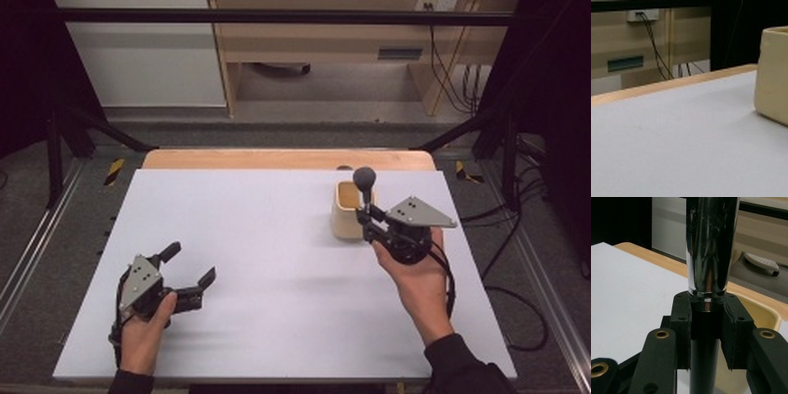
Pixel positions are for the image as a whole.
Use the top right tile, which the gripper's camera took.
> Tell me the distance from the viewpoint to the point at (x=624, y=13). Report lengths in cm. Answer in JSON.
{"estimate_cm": 152.7}
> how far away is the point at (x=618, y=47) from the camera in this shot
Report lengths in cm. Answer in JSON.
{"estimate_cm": 156.2}
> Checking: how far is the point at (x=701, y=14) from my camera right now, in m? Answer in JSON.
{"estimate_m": 1.818}
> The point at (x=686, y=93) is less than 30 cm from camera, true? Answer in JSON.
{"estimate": false}
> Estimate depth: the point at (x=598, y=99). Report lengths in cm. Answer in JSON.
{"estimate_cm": 51.1}
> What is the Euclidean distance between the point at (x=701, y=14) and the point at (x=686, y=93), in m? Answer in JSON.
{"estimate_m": 1.410}
